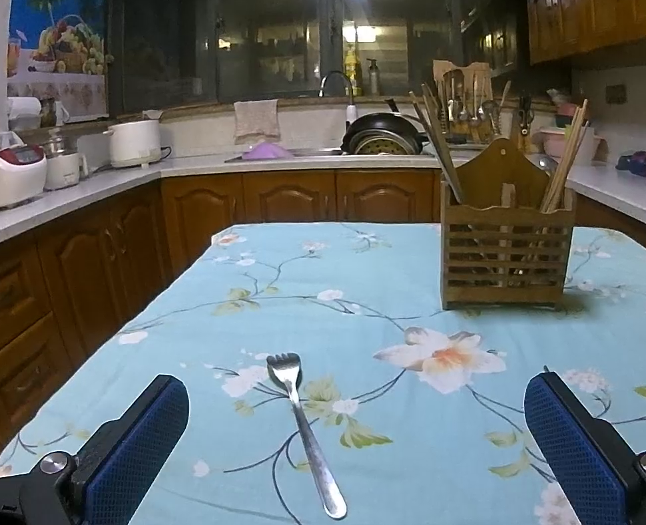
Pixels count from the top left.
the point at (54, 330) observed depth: 95.0cm
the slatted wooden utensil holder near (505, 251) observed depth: 40.7cm
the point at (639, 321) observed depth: 35.7cm
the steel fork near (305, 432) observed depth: 27.1cm
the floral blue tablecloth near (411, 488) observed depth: 21.7cm
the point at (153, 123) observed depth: 176.5cm
